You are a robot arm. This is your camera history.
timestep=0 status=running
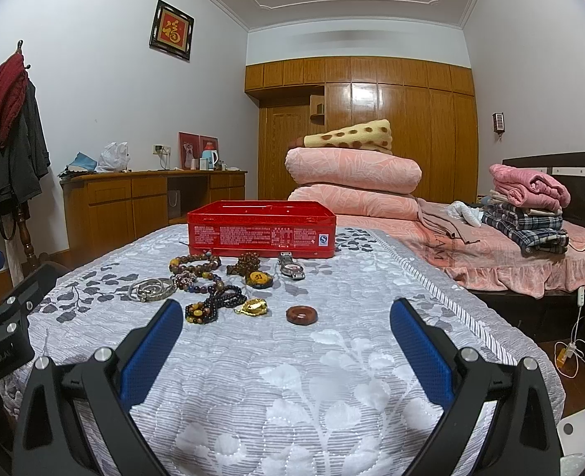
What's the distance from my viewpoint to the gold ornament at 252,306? It's about 24.3 cm away.
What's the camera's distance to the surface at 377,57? Estimated at 287.9 cm.
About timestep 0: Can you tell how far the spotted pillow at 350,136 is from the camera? Somewhere near 113.5 cm.
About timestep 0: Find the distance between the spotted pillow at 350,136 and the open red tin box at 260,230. 93.7 cm or so.
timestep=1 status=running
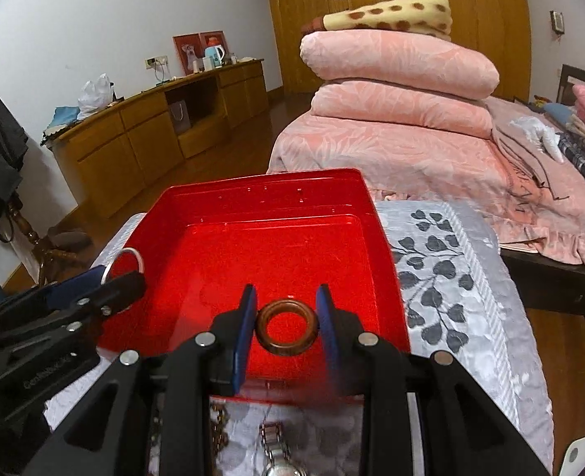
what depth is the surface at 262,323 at The depth is 10.8 cm.
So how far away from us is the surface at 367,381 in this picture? About 6.3 cm.
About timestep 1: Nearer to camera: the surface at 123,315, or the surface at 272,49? The closer one is the surface at 123,315.
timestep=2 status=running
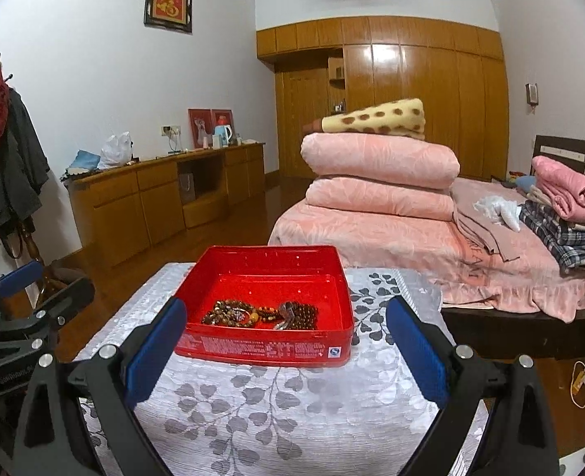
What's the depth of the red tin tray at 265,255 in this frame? Maybe 48.8 cm.
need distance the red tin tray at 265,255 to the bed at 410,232 58.3 cm
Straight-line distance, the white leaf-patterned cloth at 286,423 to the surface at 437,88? That's roughly 351.9 cm.
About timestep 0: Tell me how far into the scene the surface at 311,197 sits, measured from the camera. Looks like 117.9 cm.
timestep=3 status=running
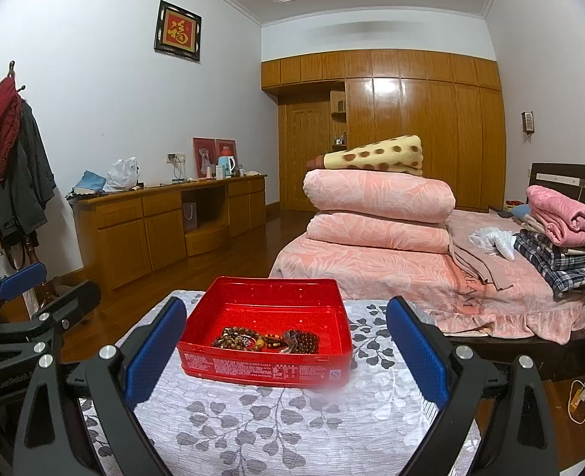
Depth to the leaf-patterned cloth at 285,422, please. 25.5 cm from the camera.
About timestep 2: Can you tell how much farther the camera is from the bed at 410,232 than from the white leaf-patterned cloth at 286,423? The gap is 61.0 cm.
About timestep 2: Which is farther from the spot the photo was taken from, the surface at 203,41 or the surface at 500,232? The surface at 203,41 lies farther out.
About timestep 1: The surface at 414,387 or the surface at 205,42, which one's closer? The surface at 414,387 is closer to the camera.
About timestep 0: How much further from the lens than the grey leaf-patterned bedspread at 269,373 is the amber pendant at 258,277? 15.6 cm farther.
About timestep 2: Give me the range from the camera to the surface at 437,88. That's 240.9 cm.
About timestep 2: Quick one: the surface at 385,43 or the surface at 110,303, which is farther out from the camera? The surface at 385,43 is further away.
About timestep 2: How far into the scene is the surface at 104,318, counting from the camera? I'd estimate 102.7 cm.
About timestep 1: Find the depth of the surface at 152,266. About 26.3 cm.
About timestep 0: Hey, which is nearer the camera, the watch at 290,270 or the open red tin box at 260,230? The nearer one is the watch.
